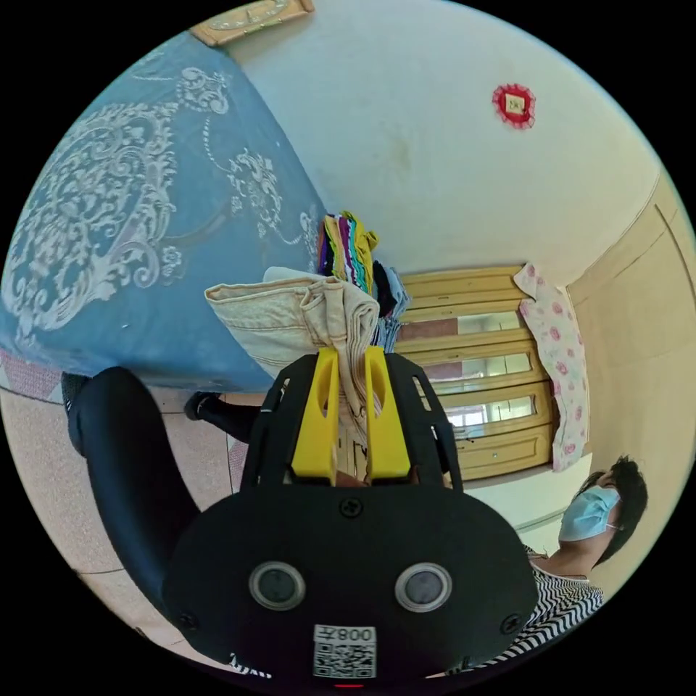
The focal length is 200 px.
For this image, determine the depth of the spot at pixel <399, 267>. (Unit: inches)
71.1
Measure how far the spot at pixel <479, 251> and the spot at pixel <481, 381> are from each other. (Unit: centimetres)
118.7
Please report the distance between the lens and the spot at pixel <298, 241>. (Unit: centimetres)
75.8
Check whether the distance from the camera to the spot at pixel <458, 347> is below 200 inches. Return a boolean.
true
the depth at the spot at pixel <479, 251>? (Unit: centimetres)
148.3
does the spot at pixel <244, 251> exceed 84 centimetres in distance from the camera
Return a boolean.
false
